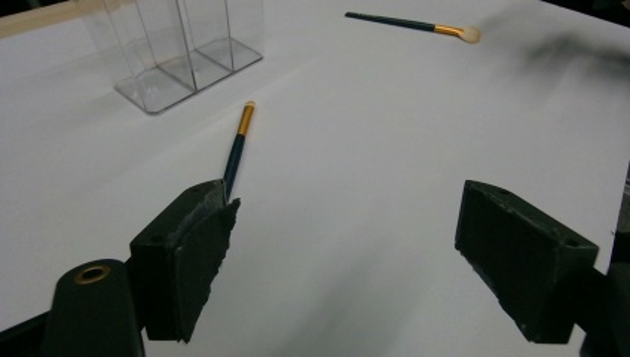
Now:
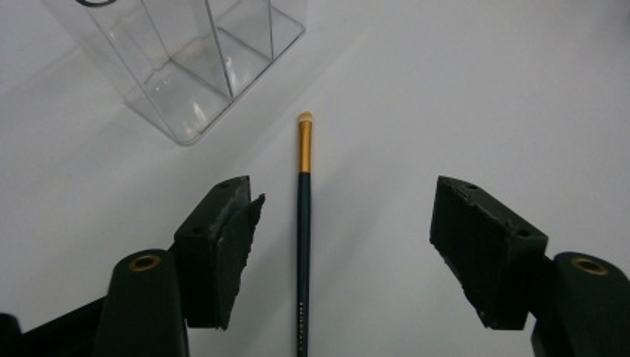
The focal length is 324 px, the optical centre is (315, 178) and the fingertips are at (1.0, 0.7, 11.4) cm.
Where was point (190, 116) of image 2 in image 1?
[162, 98]
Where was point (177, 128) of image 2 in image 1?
[149, 104]
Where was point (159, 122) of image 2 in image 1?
[137, 100]
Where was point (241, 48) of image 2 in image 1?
[211, 64]
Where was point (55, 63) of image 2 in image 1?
[73, 63]
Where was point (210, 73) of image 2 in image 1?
[183, 75]
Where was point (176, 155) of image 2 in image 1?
[142, 122]
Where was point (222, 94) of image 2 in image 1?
[189, 87]
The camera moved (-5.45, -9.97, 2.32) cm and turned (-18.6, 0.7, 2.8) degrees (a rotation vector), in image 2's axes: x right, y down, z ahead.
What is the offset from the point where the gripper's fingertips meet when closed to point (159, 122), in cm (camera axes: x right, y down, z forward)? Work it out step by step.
Same point in image 1: (137, 100)
Lens distortion: small
Corrected for the turn = (137, 100) rotated by (18.6, -0.7, -2.8) degrees = (99, -16)
Shift in y = -16 − 122 = -138 px
Pixels from centre = -16 − 178 = -194 px
Depth = (focal length × move down − pixels from centre × move ahead) / shift = (324 × (-9.97) − (-194) × 2.32) / (-138) = (-3230.28 − (-450.08)) / (-138) = -2780.2 / (-138) = 20.1 cm
Right of the camera = (x − centre x) × depth / focal length = (159 − 315) × 20.1 / 324 = -9.7 cm
Down from the camera = (y − centre y) × depth / focal length = (122 − 178) × 20.1 / 324 = -3.5 cm
From the fingertips = (right, down, depth) − fingertips = (-9.7, -3.5, 20.1) − (1.0, 0.7, 11.4) = (-10.7, -4.2, 8.7) cm
Is that point where the fingertips would close? no
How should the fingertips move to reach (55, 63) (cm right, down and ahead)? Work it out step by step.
Same point in image 1: (73, 63)
Lens distortion: small
Corrected for the turn = (73, 63) rotated by (18.6, -0.7, -2.8) degrees = (10, -63)
Shift in y = -63 − 63 = -126 px
Pixels from centre = -63 − 178 = -241 px
Depth = (focal length × move down − pixels from centre × move ahead) / shift = (324 × (-9.97) − (-241) × 2.32) / (-126) = (-3230.28 − (-559.12)) / (-126) = -2671.16 / (-126) = 21.2 cm
Right of the camera ≈ -17.2 cm
Down from the camera ≈ -7.6 cm
From the fingertips = (right, down, depth) − fingertips = (-17.2, -7.6, 21.2) − (1.0, 0.7, 11.4) = (-18.2, -8.3, 9.8) cm
Is that point where the fingertips would close? no
